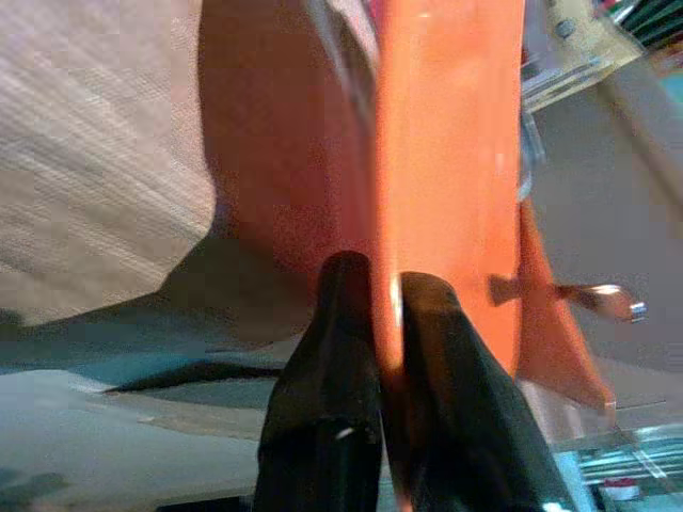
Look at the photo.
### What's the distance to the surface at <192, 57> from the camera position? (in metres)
roughly 0.076m

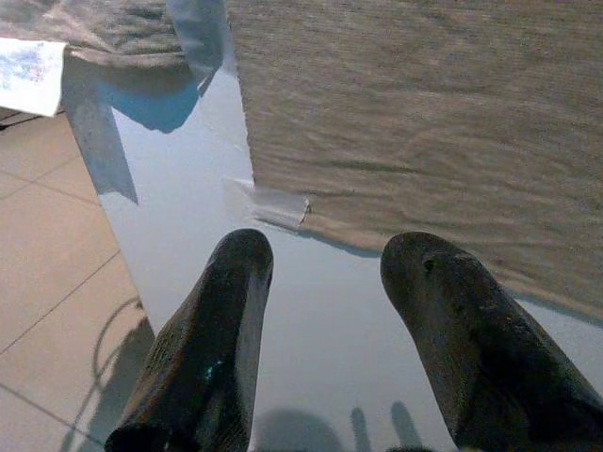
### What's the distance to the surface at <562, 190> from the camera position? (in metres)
roughly 0.182m

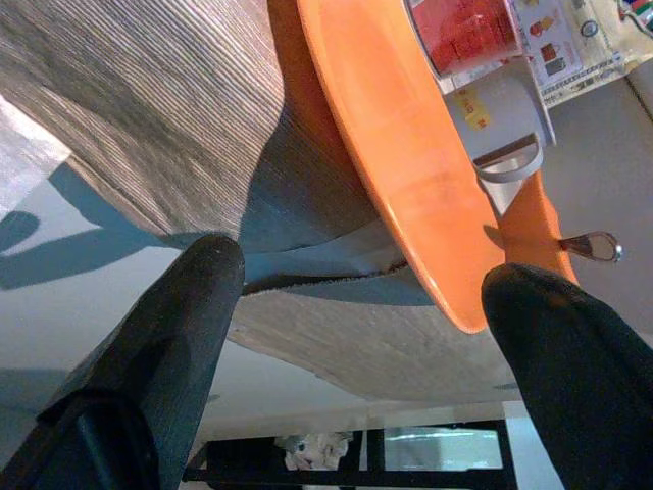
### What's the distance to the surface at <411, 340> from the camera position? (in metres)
roughly 0.296m

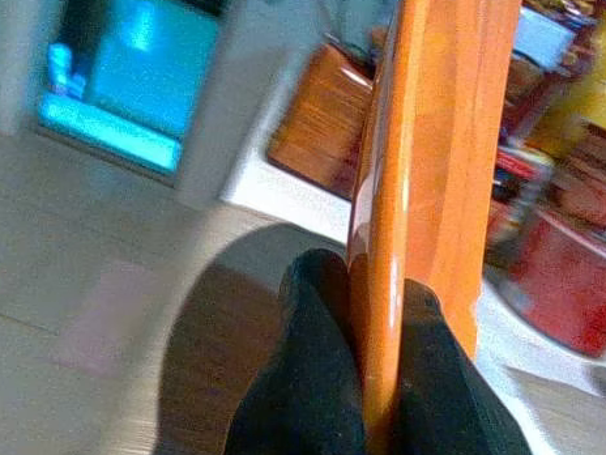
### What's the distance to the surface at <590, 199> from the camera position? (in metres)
roughly 0.446m

